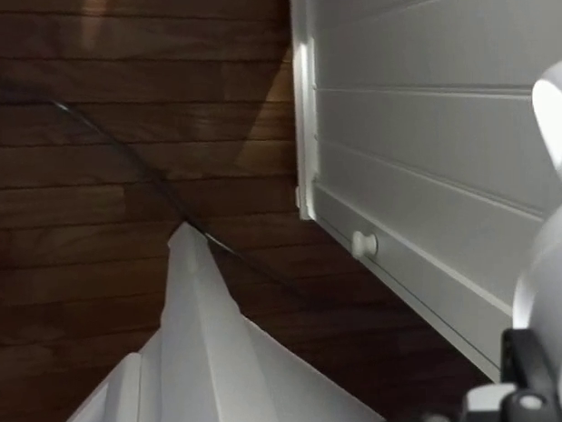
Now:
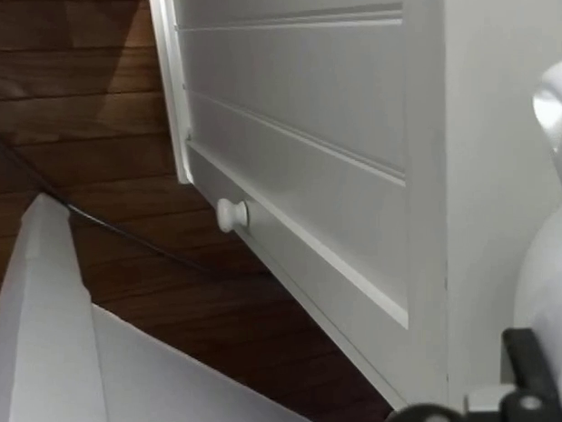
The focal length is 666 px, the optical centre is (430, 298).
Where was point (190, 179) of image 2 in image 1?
[311, 216]
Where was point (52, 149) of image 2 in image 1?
[196, 185]
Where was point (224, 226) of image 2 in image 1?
[356, 254]
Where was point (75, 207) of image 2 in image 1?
[211, 236]
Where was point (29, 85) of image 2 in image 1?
[185, 130]
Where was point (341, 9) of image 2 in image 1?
[489, 85]
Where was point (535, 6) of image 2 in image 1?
out of view
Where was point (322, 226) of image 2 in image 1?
[452, 255]
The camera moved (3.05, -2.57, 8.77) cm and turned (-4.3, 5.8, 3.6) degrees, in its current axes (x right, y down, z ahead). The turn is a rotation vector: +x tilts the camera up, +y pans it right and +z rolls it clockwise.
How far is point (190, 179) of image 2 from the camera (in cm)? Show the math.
In image 1: (311, 216)
Lens distortion: small
Without the rotation = (311, 216) rotated by (4.3, -5.8, -3.6) degrees = (231, 172)
Disparity in x = 231 - 190 = 41 px
Pixels from centre = 231 - 430 = -199 px
Depth = (focal length × move right - pixels from centre × move ahead) / disparity = (666 × 3.05 - (-199) × 8.77) / 41 = (2031.3 - (-1745.23)) / 41 = 3776.53 / 41 = 92.1 cm
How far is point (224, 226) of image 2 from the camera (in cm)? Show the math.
In image 1: (356, 254)
Lens distortion: small
Without the rotation = (356, 254) rotated by (4.3, -5.8, -3.6) degrees = (282, 209)
Disparity in x = 282 - 224 = 58 px
Pixels from centre = 282 - 430 = -148 px
Depth = (focal length × move right - pixels from centre × move ahead) / disparity = (666 × 3.05 - (-148) × 8.77) / 58 = (2031.3 - (-1297.96)) / 58 = 3329.26 / 58 = 57.4 cm
